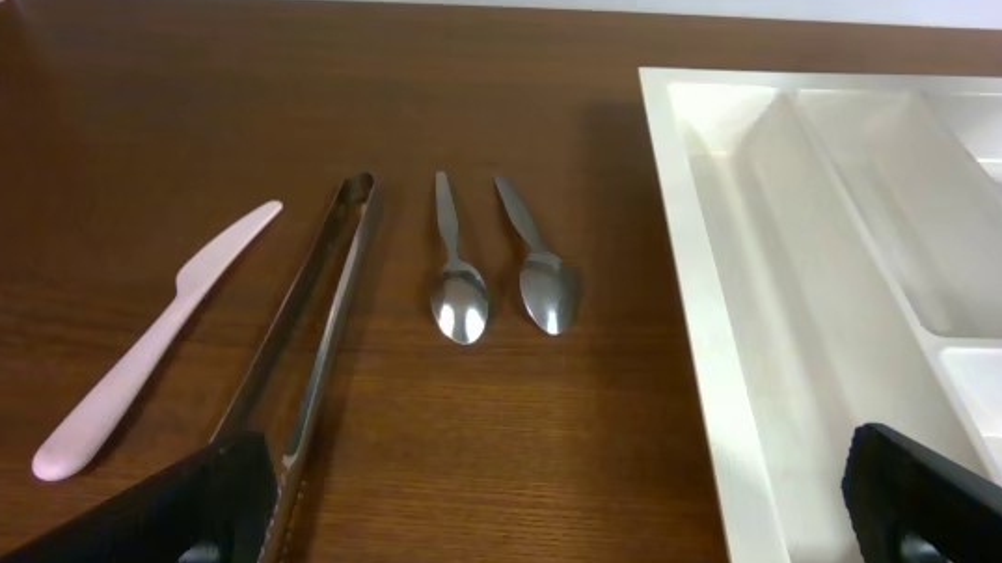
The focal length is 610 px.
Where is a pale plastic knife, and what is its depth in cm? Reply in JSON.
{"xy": [75, 440], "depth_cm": 23.9}
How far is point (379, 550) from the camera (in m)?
0.218
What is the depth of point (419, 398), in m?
0.265
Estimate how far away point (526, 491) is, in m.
0.236
